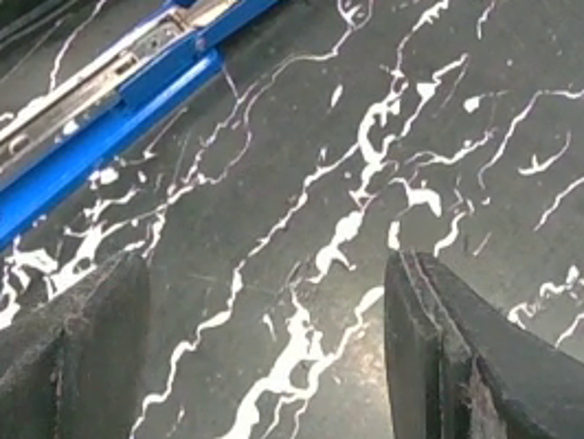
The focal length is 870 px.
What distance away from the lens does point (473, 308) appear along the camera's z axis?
0.113m

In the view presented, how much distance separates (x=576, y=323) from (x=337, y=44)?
0.159 metres

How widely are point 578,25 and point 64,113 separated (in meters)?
0.228

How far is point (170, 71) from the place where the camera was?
378 millimetres

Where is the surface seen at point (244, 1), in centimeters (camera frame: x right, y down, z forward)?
(-2.1, -9.6, 37.6)

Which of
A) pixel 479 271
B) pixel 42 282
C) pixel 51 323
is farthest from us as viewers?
pixel 42 282

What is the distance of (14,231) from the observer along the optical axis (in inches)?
15.04

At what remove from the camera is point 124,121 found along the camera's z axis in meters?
0.384

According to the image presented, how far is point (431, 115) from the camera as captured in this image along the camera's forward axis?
0.374 metres

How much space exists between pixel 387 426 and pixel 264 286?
2.97 inches

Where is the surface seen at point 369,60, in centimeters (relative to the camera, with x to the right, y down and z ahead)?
(3.5, -7.2, 38.6)

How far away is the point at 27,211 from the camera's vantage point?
379 millimetres

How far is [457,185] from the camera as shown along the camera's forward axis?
1.193 ft

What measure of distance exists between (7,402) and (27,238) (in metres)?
0.315

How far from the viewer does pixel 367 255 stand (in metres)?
0.360

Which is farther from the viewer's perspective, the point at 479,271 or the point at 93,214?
the point at 93,214

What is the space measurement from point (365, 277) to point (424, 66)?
99mm

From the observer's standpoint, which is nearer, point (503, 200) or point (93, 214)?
point (503, 200)

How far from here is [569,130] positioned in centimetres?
36.3

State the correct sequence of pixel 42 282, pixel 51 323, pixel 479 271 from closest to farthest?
pixel 51 323 < pixel 479 271 < pixel 42 282

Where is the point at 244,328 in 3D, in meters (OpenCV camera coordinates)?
(-0.019, 0.044, 0.359)

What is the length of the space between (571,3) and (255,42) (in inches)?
5.68
